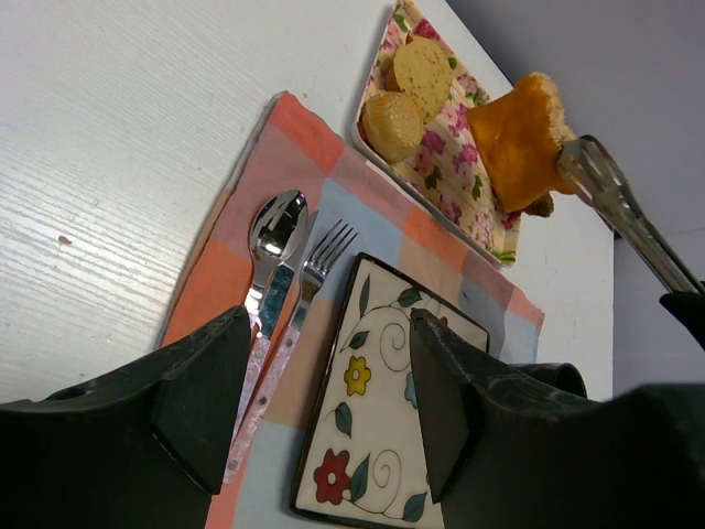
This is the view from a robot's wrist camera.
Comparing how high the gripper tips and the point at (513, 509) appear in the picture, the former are higher.
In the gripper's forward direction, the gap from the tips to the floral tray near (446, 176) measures 12.7 in.
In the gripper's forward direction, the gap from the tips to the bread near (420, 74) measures 14.4 in.
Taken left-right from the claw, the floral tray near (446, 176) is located 4.8 in to the right.
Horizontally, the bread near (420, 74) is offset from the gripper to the right.
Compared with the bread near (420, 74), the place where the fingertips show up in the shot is lower.
